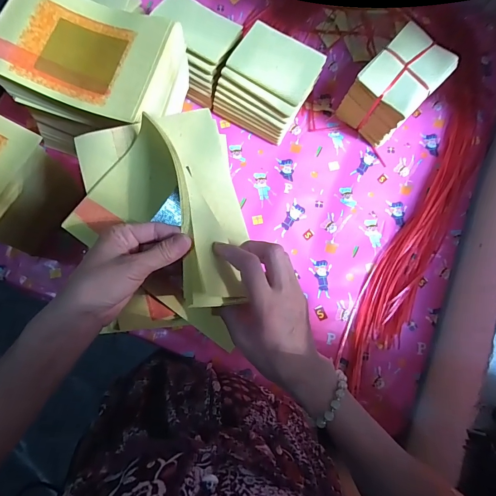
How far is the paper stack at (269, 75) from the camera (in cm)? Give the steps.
Opposite edges: (289, 36), (242, 128)
True size ≈ 20.5 cm
Size in pixels = √((289 − 242)² + (128 − 36)²) = 103 px
Focal length ≈ 330 px
Distance from the camera = focal length × true size ÷ size in pixels = 330 × 20.5 ÷ 103 = 65.7 cm
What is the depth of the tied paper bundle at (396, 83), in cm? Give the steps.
Opposite edges: (433, 41), (349, 126)
True size ≈ 24.5 cm
Size in pixels = √((433 − 349)² + (126 − 41)²) = 120 px
Distance from the camera = focal length × true size ÷ size in pixels = 330 × 24.5 ÷ 120 = 67.4 cm
